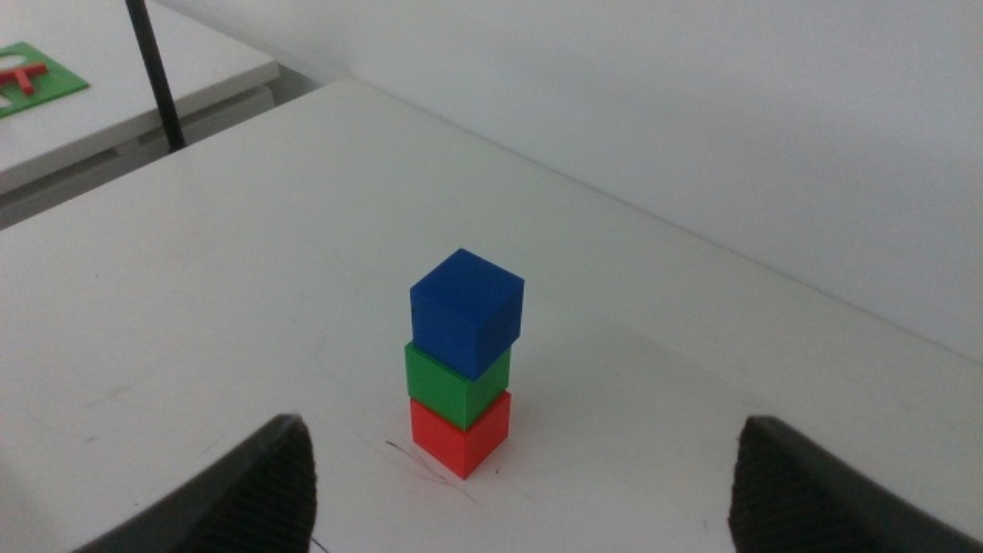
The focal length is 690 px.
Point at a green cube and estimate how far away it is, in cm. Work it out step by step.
Location: (455, 397)
Opposite edges: (409, 384), (503, 390)
Span in the image = √((503 - 409)² + (390 - 384)²) = 94 px
Actual span ≈ 6.3 cm
Depth = focal length × actual span / span in the image = 690 × 6.3 / 94 = 46.2 cm
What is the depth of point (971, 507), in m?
0.494
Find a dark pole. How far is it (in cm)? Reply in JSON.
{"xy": [172, 123], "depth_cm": 81.9}
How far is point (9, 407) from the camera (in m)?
0.526
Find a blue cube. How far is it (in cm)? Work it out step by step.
Location: (466, 298)
Opposite edges: (436, 359), (493, 264)
Span in the image = √((493 - 436)² + (359 - 264)²) = 111 px
Actual span ≈ 6.9 cm
Depth = focal length × actual span / span in the image = 690 × 6.9 / 111 = 42.9 cm
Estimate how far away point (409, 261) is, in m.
0.655
